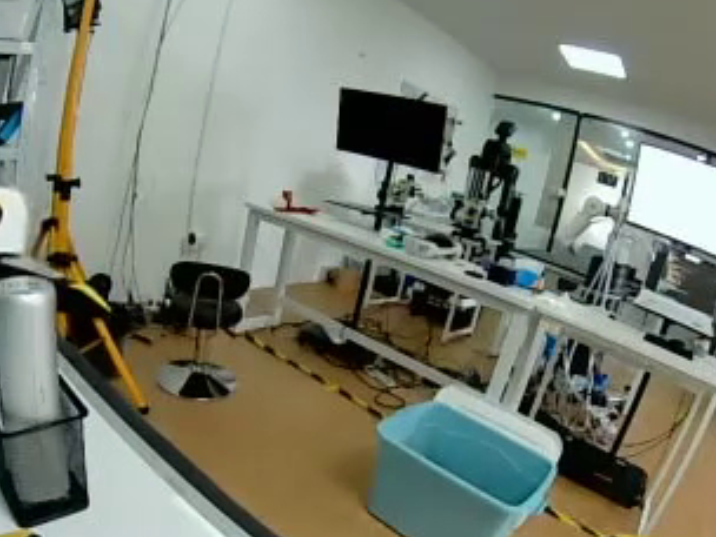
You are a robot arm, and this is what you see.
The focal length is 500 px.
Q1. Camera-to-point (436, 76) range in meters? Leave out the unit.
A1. 4.72

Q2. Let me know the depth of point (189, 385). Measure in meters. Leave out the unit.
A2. 2.06

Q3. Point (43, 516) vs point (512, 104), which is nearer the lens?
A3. point (43, 516)

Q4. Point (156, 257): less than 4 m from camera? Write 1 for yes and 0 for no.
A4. 1

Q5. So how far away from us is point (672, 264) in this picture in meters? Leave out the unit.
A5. 1.81

